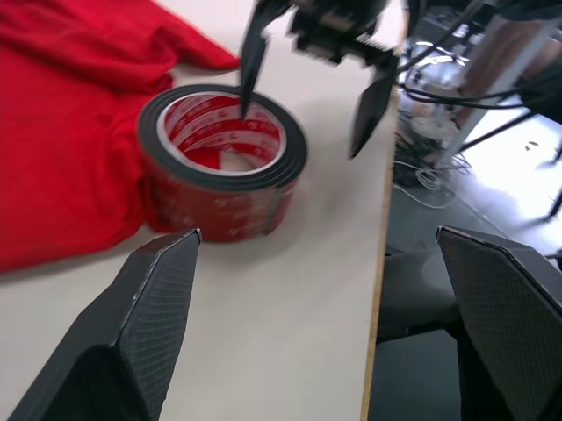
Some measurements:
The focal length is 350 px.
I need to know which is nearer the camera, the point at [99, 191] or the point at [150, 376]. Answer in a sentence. That would be the point at [150, 376].
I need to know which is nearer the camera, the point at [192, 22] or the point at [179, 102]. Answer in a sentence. That would be the point at [179, 102].
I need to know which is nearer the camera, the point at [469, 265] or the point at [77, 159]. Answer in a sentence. That would be the point at [469, 265].
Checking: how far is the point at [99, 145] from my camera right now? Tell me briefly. 0.241 m or so.
